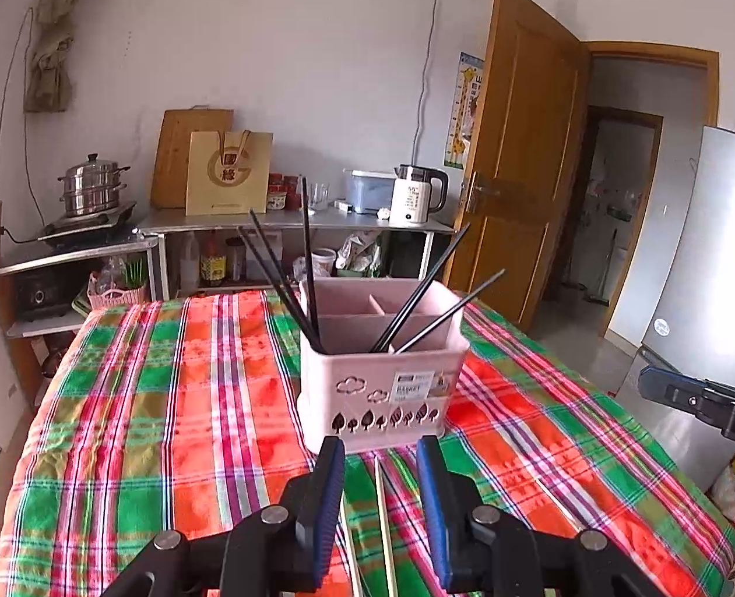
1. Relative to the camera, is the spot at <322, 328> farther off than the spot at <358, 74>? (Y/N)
N
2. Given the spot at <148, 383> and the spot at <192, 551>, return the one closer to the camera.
spot at <192, 551>
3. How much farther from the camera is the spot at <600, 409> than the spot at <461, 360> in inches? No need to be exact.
4
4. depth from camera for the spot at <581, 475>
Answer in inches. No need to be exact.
12
